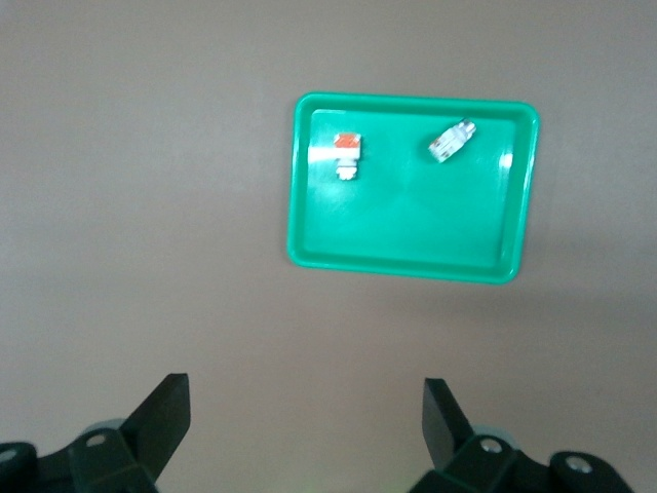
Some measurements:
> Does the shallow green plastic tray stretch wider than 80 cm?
no
